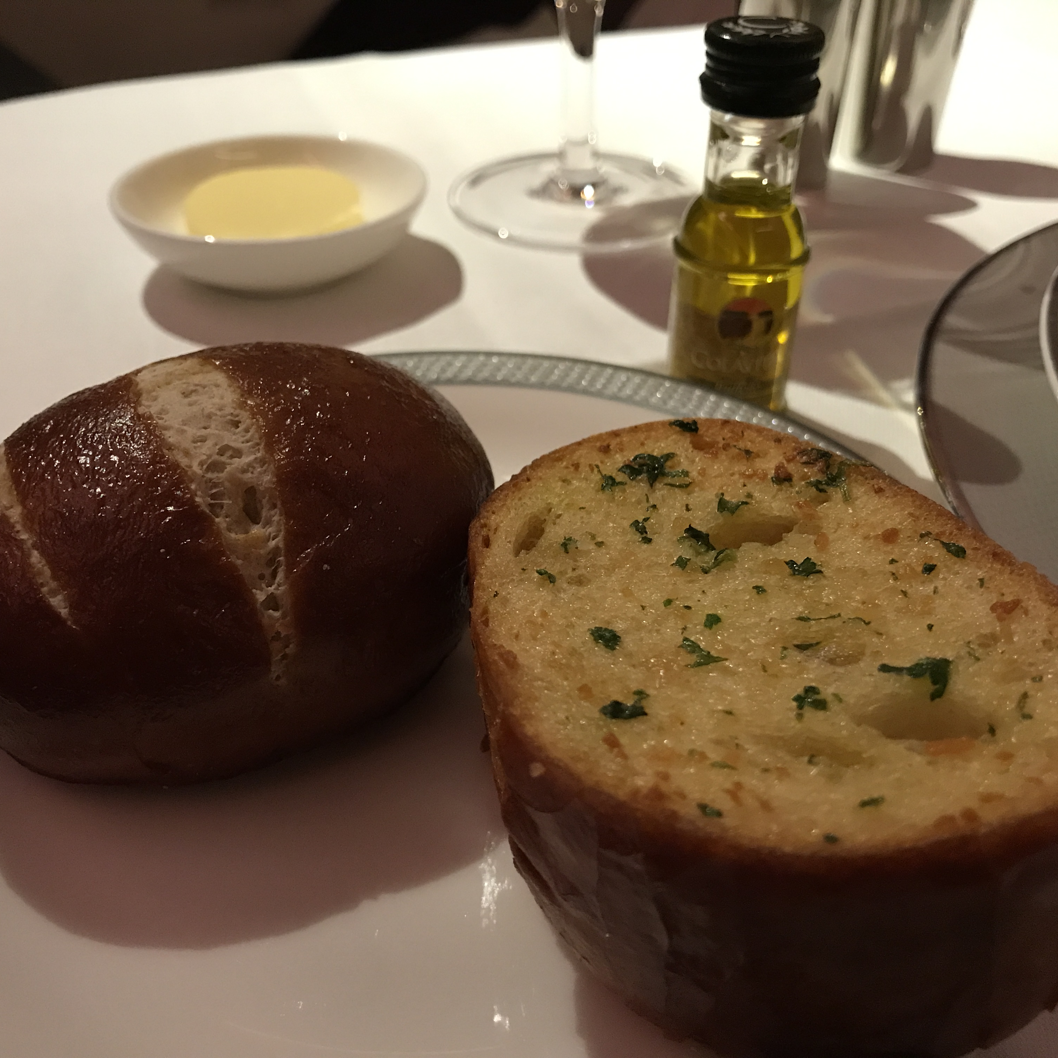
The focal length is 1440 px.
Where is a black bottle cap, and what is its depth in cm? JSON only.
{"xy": [761, 65], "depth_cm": 27.9}
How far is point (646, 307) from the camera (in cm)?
38.2
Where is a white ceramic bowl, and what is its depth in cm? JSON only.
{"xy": [270, 257], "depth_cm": 35.6}
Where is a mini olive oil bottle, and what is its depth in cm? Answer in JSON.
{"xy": [745, 210], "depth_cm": 30.8}
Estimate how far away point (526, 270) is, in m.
0.400
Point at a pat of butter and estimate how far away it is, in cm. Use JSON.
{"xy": [273, 203], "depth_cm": 38.0}
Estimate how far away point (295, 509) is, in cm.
24.0
